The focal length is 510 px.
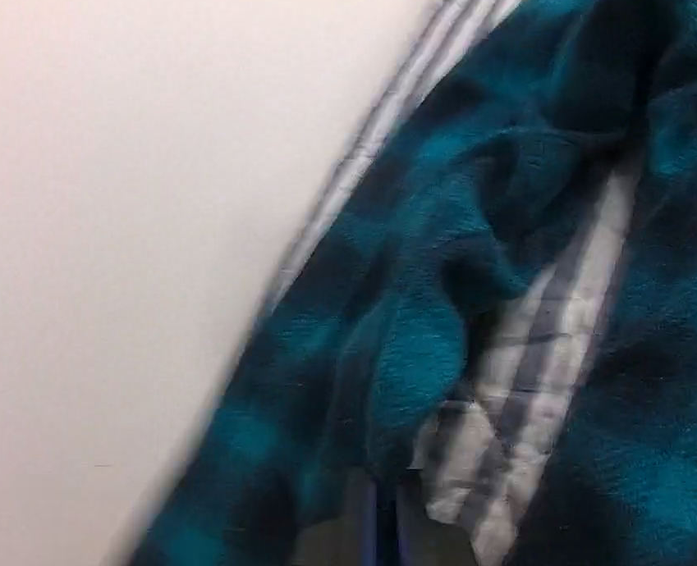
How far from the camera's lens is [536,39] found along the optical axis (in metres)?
0.210

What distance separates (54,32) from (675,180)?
0.291 meters

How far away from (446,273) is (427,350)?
26 mm

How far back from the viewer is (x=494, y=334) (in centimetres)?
16.7

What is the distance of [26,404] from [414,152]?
0.228m

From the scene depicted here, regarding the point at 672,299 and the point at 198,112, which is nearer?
the point at 672,299

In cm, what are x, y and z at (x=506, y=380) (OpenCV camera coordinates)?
(5.1, 3.1, 15.7)

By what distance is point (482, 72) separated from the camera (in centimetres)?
22.3

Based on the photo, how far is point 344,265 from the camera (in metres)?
0.216

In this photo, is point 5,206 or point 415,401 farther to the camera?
point 5,206

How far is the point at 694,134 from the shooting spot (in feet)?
0.452

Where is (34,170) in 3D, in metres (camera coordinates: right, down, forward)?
(-0.158, -0.062, 0.216)

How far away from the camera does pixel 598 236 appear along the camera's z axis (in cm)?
15.8

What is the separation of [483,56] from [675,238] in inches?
5.55

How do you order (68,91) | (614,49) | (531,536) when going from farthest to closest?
1. (68,91)
2. (614,49)
3. (531,536)

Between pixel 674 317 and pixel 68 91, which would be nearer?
pixel 674 317

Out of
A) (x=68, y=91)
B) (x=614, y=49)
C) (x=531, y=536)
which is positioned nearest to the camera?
(x=531, y=536)

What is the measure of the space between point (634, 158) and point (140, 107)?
0.781 ft

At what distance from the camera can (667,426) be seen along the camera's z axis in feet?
0.344

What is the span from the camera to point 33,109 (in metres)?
0.213

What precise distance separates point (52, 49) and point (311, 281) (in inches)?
7.47

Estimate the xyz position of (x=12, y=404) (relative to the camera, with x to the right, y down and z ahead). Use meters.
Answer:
(-0.173, 0.056, 0.211)

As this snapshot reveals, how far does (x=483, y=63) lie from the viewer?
0.735 ft
